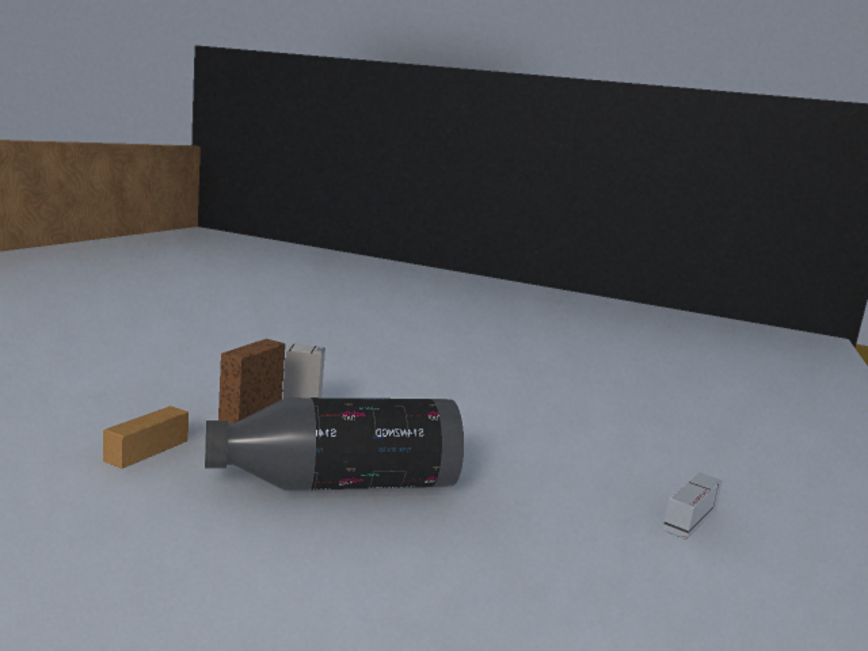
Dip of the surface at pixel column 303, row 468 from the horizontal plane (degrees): 82
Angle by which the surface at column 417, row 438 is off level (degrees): 61
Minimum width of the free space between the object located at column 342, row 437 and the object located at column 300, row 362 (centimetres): 8.1
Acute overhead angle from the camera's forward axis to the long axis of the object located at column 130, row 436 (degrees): 25
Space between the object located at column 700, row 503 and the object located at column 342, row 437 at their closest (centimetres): 13.4
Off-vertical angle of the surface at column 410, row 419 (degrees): 54
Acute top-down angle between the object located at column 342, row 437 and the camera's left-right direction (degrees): 15
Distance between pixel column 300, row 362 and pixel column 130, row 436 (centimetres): 14.5
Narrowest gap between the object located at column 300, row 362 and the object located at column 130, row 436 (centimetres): 8.4
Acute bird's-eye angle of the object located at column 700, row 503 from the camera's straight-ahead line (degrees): 36
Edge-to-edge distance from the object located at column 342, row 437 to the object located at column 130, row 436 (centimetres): 4.7
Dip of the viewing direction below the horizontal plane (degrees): 14
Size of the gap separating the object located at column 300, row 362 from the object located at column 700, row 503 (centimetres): 27.4
